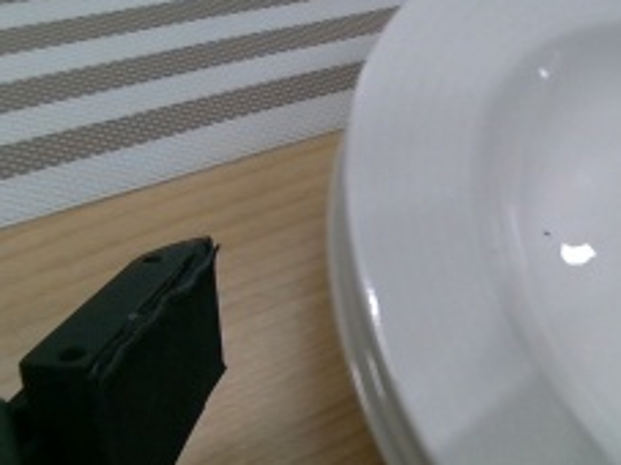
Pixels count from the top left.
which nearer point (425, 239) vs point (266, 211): point (425, 239)
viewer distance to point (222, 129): 18.0 centimeters
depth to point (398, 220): 11.0 centimeters
